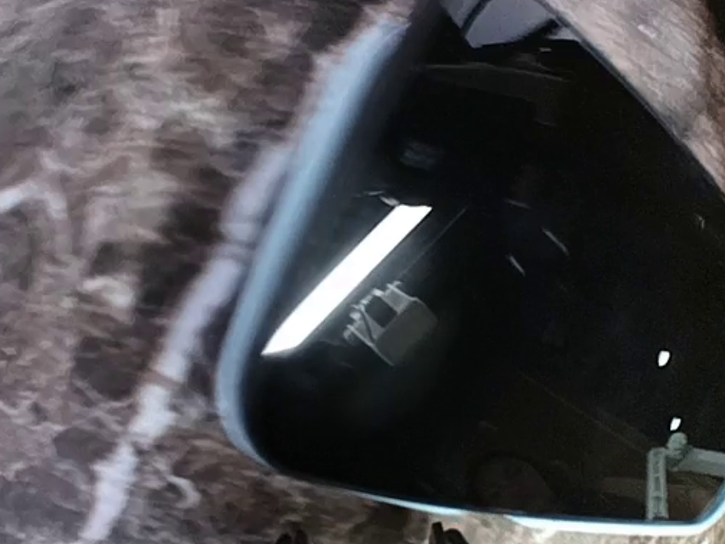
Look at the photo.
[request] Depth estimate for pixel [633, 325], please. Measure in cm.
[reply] 9.5 cm
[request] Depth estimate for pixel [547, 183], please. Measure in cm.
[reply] 8.6 cm
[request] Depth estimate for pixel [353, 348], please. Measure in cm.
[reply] 8.4 cm
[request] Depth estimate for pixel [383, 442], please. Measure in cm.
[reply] 8.7 cm
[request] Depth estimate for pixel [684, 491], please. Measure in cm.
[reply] 10.9 cm
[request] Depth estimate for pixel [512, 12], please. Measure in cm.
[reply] 8.2 cm
